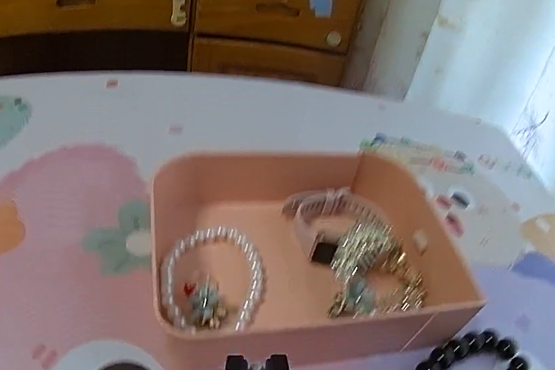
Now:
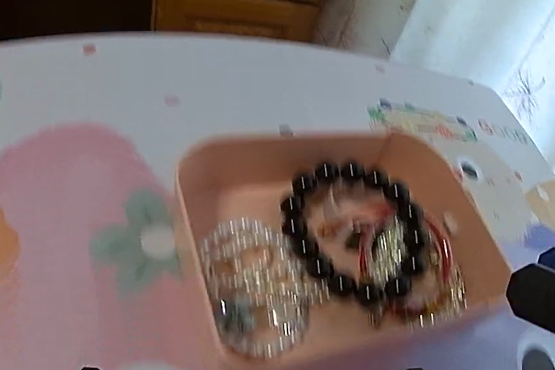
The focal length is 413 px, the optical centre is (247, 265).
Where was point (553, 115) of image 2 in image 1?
out of view
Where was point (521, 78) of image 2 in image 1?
[527, 114]
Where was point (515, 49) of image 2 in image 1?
[522, 86]
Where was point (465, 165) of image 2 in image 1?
[457, 194]
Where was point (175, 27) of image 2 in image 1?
[209, 73]
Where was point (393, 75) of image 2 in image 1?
[394, 113]
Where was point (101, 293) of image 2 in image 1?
[84, 279]
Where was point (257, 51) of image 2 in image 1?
[262, 89]
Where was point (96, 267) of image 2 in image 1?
[84, 258]
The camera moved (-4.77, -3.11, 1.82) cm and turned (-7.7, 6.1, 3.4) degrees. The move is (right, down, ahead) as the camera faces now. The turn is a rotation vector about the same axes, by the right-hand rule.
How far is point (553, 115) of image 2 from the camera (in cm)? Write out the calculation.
Match in image 1: out of view, so can't triangulate
Depth ≈ 36.1 cm
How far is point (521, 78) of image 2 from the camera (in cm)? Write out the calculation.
Match in image 1: (527, 114)
Lens distortion: too large to triangulate
Depth ≈ 40.0 cm
